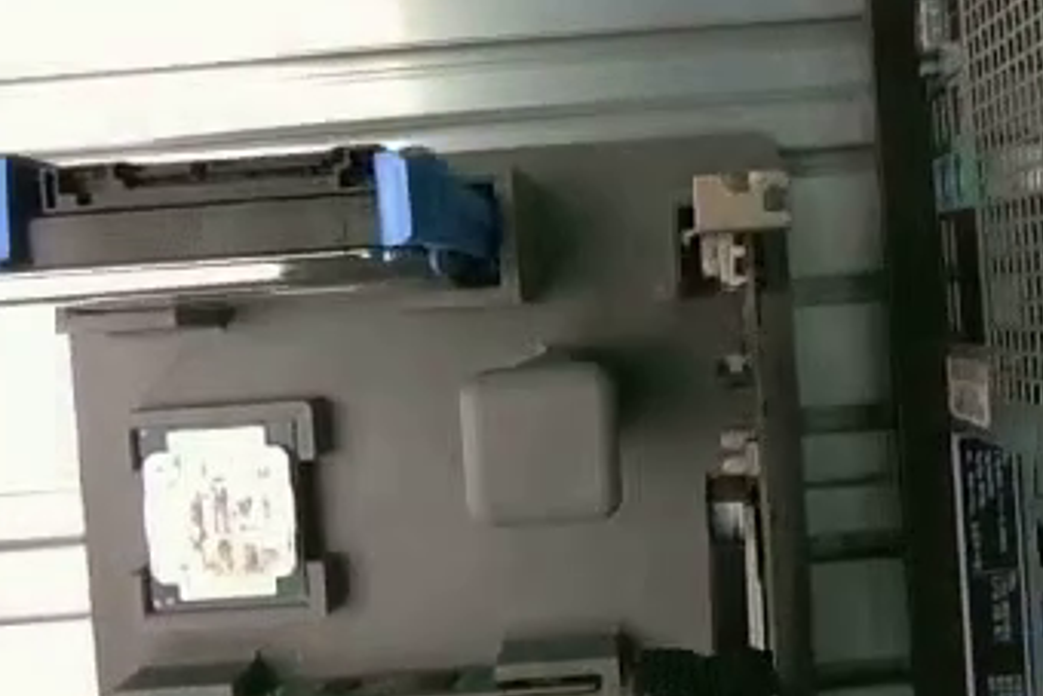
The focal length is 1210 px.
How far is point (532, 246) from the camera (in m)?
0.362
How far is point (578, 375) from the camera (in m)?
0.229
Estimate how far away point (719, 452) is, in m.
0.364
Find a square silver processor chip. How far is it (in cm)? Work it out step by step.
Pixel: (219, 492)
Edges: (214, 431), (225, 599)
Apparent span = √((225 - 214)² + (599 - 431)²) = 168 px
Physical span ≈ 4.9 cm
Distance from the camera = focal length · physical span / apparent span = 1210 · 4.9 / 168 = 35.3 cm
